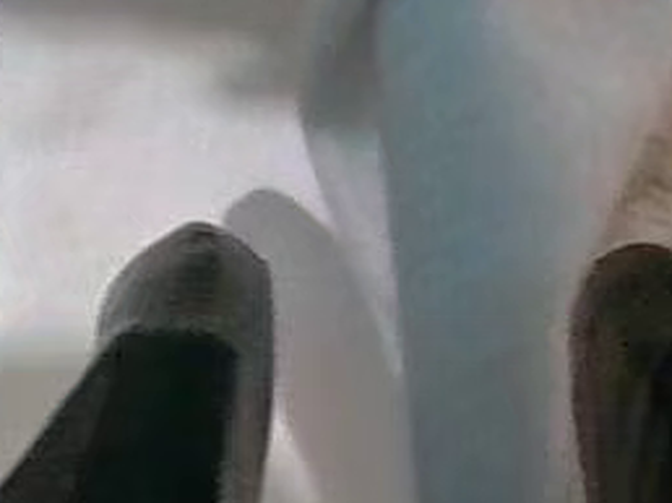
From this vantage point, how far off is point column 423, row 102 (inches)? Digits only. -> 3.6
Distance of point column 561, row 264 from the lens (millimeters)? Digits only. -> 90
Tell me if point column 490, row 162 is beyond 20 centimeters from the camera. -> No
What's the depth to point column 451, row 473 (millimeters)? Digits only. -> 85
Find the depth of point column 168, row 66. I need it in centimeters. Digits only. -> 13.2
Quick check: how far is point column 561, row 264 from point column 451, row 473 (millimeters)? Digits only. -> 20
